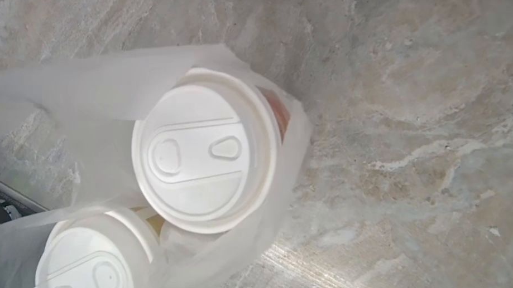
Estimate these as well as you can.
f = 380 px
Grasp planning: width of the white lid at (206, 140)? [m] Digits only.

0.088

Depth reading at the white lid at (206, 140)? [m] Digits only.

0.201

